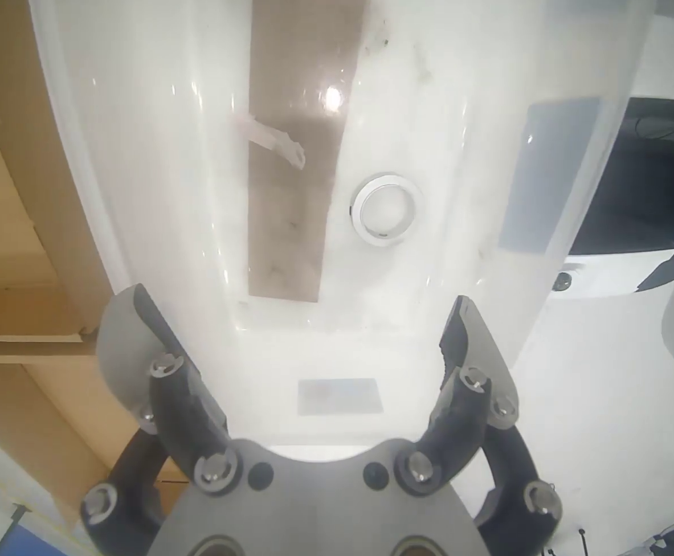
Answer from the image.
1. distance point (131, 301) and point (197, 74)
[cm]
~15.0 cm
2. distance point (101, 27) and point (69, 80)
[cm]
~4.0 cm
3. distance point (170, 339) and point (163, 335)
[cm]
~0.3 cm
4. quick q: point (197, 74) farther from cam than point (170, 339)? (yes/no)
yes
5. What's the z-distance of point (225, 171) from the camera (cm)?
~18.5 cm
